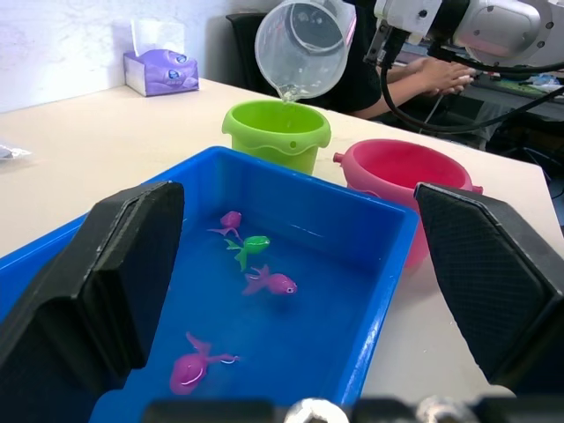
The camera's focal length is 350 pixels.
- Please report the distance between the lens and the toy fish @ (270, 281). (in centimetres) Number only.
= 27.2
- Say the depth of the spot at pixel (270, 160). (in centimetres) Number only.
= 33.5
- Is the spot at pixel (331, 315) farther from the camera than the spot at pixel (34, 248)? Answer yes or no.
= yes
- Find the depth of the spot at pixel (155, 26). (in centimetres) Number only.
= 66.8
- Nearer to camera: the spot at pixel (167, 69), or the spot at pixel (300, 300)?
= spot at pixel (300, 300)
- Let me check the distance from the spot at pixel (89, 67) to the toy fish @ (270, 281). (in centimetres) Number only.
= 62.0
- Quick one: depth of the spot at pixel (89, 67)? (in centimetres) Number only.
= 65.4
